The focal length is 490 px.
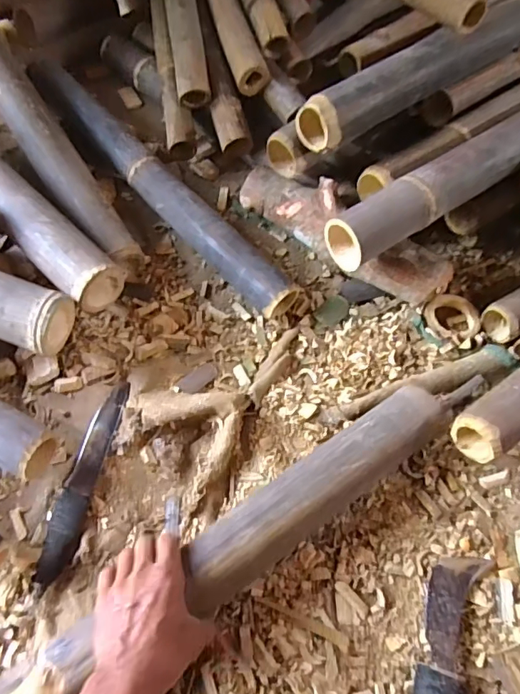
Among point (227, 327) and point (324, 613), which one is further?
point (227, 327)

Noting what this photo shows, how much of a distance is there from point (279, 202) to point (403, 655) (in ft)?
2.000

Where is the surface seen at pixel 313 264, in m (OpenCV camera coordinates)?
(0.080, -0.129, 0.775)

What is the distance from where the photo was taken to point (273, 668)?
1.707ft

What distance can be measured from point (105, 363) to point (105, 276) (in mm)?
129

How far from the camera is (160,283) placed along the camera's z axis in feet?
2.402

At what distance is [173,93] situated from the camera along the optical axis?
797mm

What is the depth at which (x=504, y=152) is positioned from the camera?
26.54 inches

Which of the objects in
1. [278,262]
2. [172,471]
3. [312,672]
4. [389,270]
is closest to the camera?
[312,672]

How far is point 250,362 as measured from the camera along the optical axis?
27.08 inches

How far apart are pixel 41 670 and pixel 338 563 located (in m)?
0.329

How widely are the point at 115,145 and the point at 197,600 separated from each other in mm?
671

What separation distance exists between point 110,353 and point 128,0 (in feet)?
2.570

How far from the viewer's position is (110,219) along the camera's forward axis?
0.708 metres

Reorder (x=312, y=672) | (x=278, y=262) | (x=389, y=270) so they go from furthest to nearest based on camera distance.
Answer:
(x=278, y=262)
(x=389, y=270)
(x=312, y=672)

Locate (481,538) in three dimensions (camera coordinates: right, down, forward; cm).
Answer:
(26.1, 22.8, 60.6)

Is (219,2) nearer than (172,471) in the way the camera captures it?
No

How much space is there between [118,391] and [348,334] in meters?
0.332

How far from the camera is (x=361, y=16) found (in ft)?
2.829

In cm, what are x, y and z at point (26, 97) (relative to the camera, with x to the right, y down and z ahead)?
(-37.2, -39.6, 75.7)

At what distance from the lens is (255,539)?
508 mm

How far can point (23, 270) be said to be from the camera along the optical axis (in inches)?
28.07

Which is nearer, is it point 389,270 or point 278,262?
point 389,270
